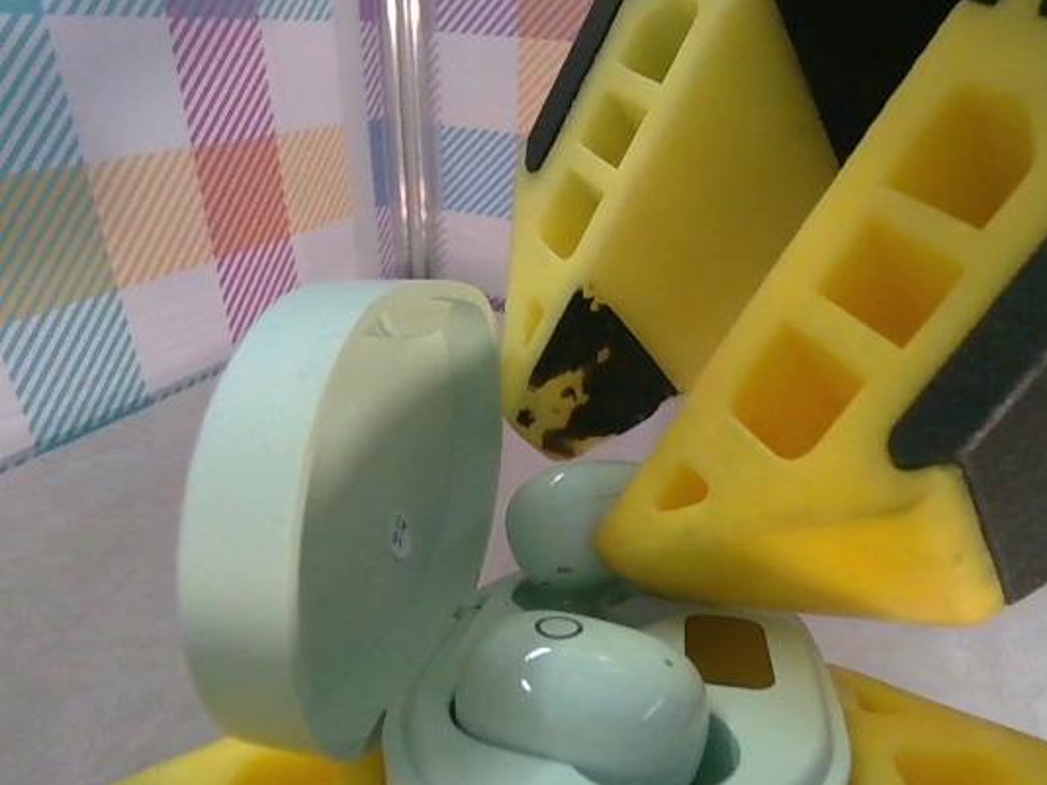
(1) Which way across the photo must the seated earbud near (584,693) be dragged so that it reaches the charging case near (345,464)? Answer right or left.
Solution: left
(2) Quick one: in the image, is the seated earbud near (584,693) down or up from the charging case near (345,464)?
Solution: down
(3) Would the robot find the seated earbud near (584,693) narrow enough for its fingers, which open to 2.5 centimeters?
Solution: yes
